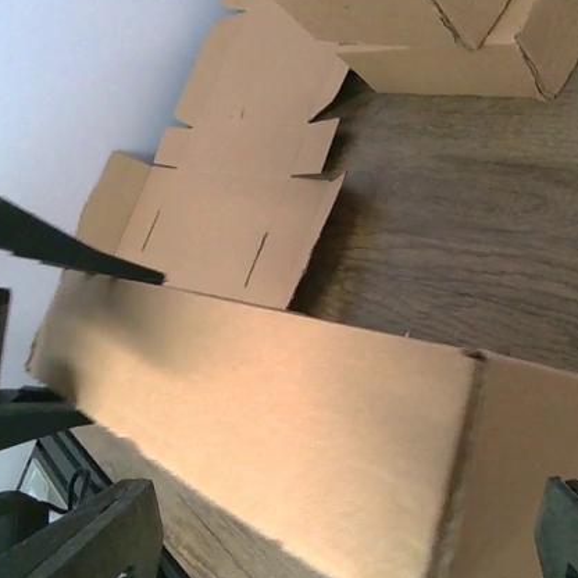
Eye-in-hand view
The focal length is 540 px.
which direction should the robot hand go, and how much, to face the box at pixel (368, 13) straight on
In meters, please.
Answer: Right: 0.013 m; up: 0.103 m.
Suppose you drive the end effector forward by 0.2 m. Would you still come up short of the box at pixel (368, 13)?
Answer: Yes.
